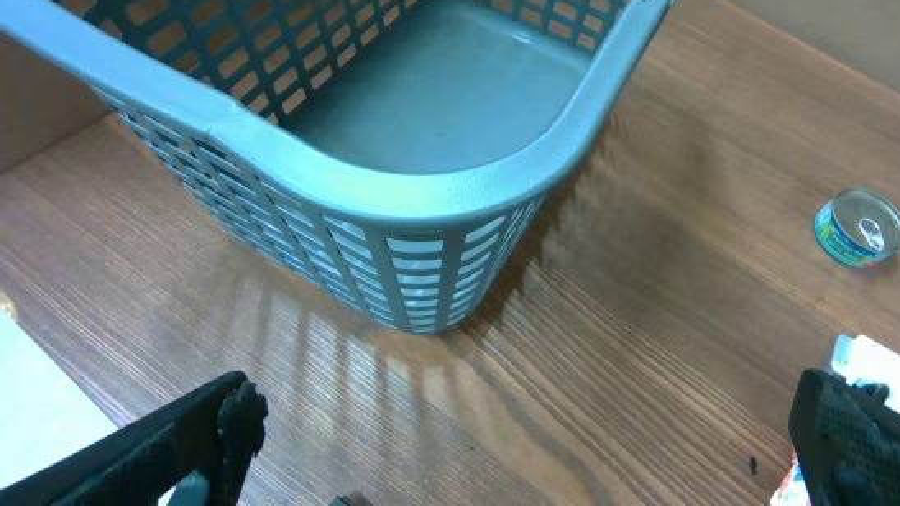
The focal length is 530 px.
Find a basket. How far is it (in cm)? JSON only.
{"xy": [363, 68], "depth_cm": 52.1}
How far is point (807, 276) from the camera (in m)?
0.505
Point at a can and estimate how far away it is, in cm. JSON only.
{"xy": [859, 224], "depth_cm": 50.9}
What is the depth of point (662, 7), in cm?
23.1
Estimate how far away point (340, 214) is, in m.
0.157
